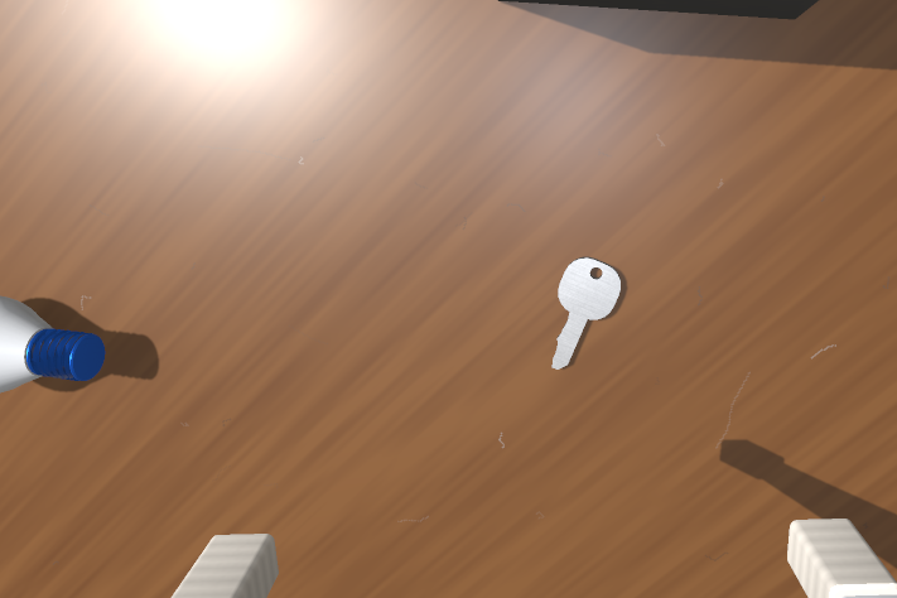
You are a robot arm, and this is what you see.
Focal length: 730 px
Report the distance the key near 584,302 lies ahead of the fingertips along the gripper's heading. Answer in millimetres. 136
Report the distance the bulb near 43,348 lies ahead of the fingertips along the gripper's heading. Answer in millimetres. 139
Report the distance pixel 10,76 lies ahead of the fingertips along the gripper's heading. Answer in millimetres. 173
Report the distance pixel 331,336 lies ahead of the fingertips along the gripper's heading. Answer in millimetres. 150
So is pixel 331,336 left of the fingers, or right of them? left
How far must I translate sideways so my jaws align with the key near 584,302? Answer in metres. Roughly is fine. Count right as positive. 0.02
